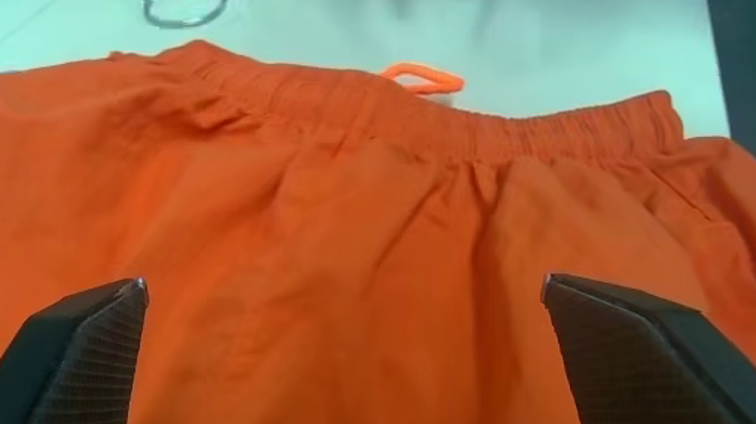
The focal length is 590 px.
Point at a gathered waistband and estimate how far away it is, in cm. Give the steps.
Location: (640, 128)
Edge pixels: (212, 88), (682, 139)
Apparent span = √((682 − 212)² + (139 − 88)²) = 473 px
True span ≈ 18.1 cm
Depth = focal length × true span / apparent span = 590 × 18.1 / 473 = 22.6 cm
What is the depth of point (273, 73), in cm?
24.1
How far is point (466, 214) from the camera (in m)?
0.213
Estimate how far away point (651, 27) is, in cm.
32.1
